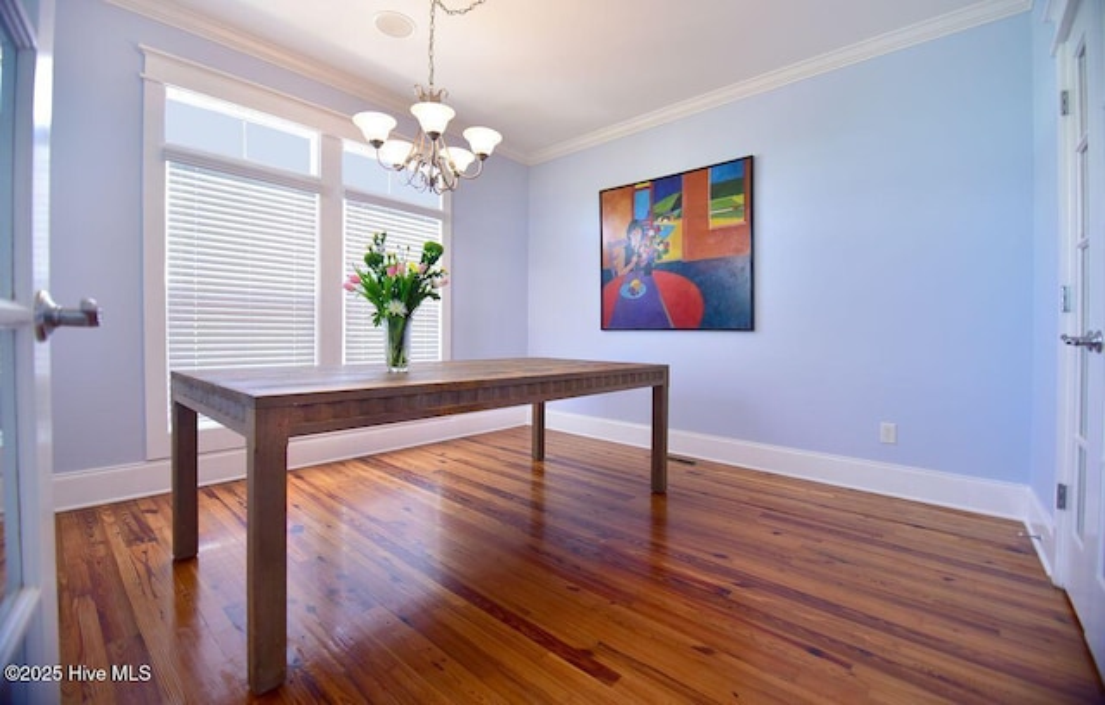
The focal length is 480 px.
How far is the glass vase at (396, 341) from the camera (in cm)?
197.0
